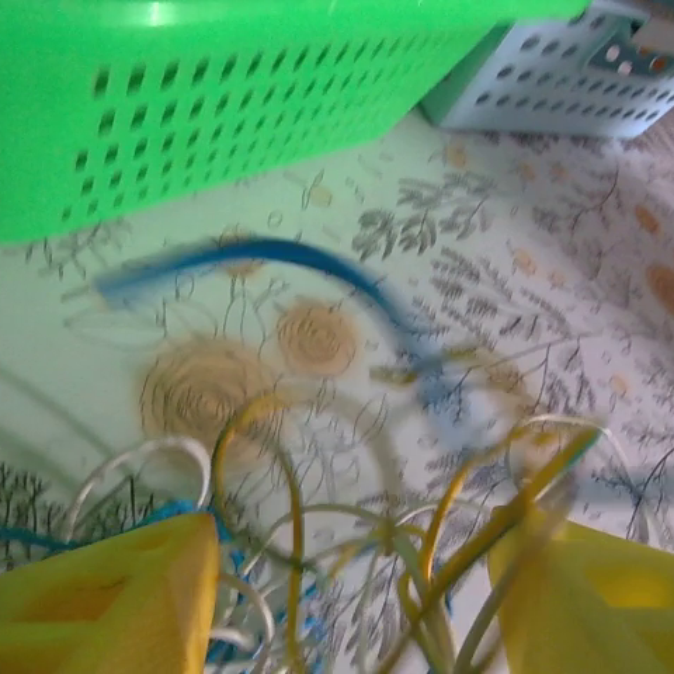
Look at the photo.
Compared with the spot now at the image centre, does the white basket located at 552,80 slip out of the picture earlier or later when the camera turns right?
Answer:
Later.
To protect a centred gripper from the green basket located at 47,115, on which side should a bumper pad go, right or left?
Answer:
Left.
Viewed in portrait after a clockwise quarter-turn, does the green basket located at 47,115 lie toward the top or bottom?
Answer:
Top.
Would the centre of the photo get closer to the white basket located at 552,80 if the white basket located at 552,80 were nudged slightly rightward?
Answer:
No.
